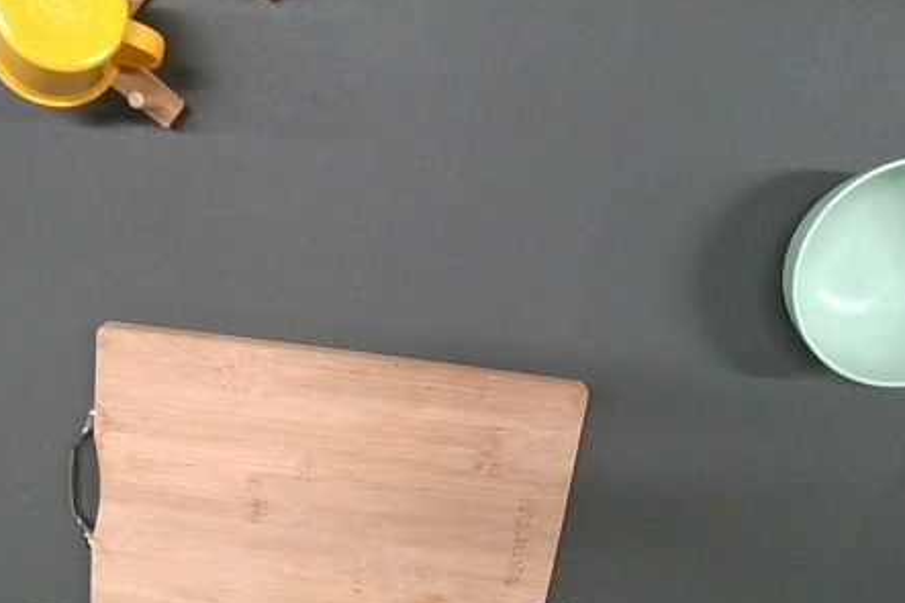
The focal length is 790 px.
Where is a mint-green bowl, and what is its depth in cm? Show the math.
Location: (895, 258)
Edges: (892, 162), (892, 385)
Span in pixels = 385 - 162 = 223 px
Actual span ≈ 13.3 cm
Distance from the camera = focal length × actual span / span in pixels = 790 × 13.3 / 223 = 47.1 cm
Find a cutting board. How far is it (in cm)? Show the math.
Location: (352, 509)
Edges: (101, 477), (559, 537)
Span in pixels = √((559 - 101)² + (537 - 477)²) = 462 px
Actual span ≈ 32.6 cm
Distance from the camera = focal length × actual span / span in pixels = 790 × 32.6 / 462 = 55.7 cm
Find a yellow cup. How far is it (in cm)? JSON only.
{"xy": [56, 25], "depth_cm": 39.3}
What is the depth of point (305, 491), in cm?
55.6
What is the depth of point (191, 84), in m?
0.50
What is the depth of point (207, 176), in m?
0.51
